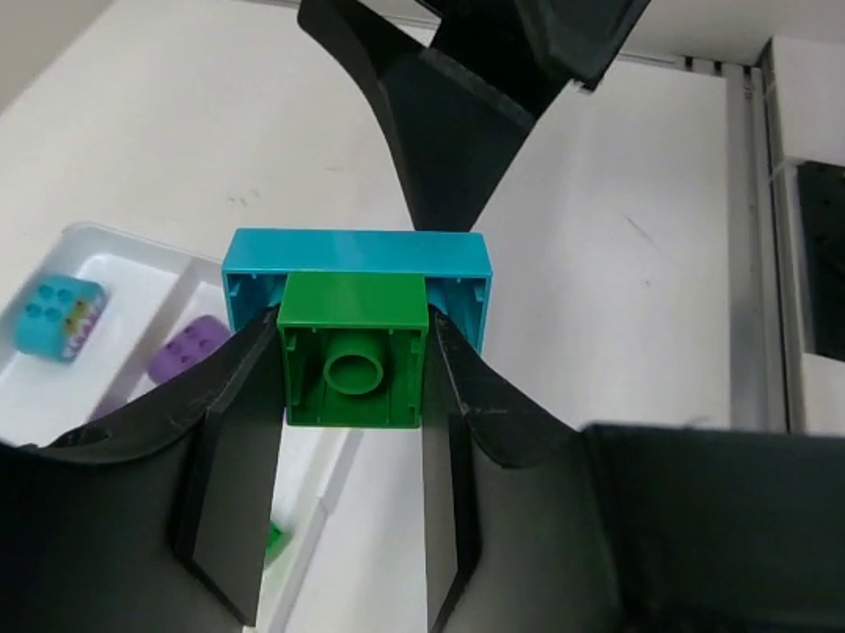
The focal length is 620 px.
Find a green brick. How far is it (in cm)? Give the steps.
Location: (352, 330)
Edge pixels: (353, 275), (353, 426)
Apparent size = 426 - 275 = 151 px
True size ≈ 3.6 cm
Depth = focal length · true size / apparent size = 620 · 3.6 / 151 = 14.8 cm
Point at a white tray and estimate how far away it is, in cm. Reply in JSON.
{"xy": [21, 398], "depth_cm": 43.0}
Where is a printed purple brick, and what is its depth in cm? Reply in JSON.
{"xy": [206, 333], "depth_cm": 43.3}
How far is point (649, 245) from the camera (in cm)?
49.6
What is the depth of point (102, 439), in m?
0.07
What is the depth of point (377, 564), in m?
0.36
